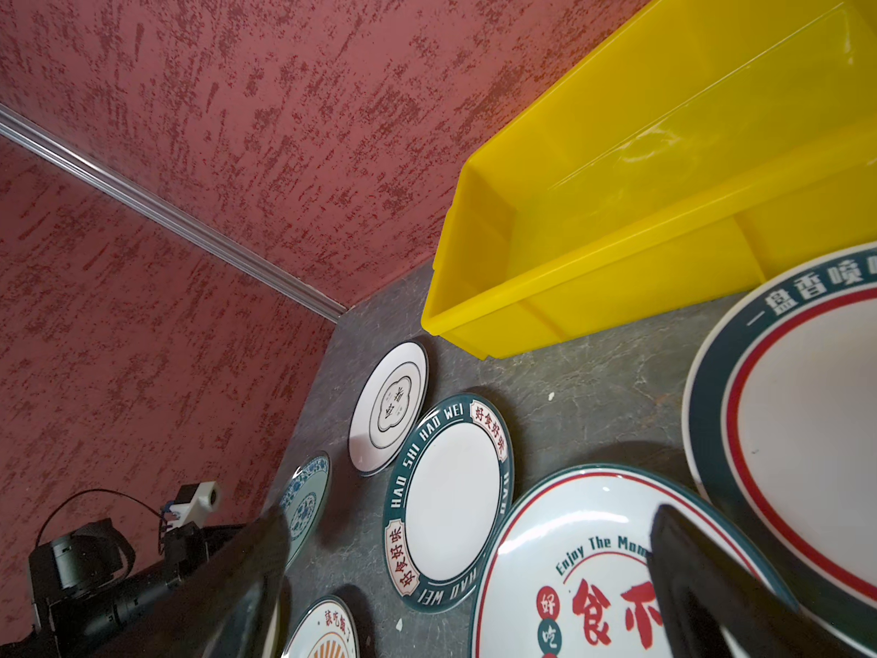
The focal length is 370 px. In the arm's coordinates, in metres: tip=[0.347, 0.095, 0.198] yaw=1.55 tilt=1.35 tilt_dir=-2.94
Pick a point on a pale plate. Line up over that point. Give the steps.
Pale plate: at (840, 405)
Where the gripper would land: (723, 627)
Gap right in the picture ≈ 0.093 m
Gap up in the picture ≈ 0.075 m
Picture right, in the arm's axes = (cos(yaw), sin(yaw)) = (cos(1.55), sin(1.55)) = (0.021, 1.000)
Picture up, in the arm's axes = (-sin(yaw), cos(yaw)) = (-1.000, 0.021)
Move = gap right × picture right + gap up × picture up = 0.093 × (0.021, 1.000) + 0.075 × (-1.000, 0.021) = (-0.073, 0.095) m
Target = tip + move = (0.347, 0.095) + (-0.073, 0.095) = (0.274, 0.190) m
Distance to move = √((-0.073)² + 0.095²) = 0.120 m
Already lined up (within 0.02 m)? 0.120 ≥ 0.02, so no
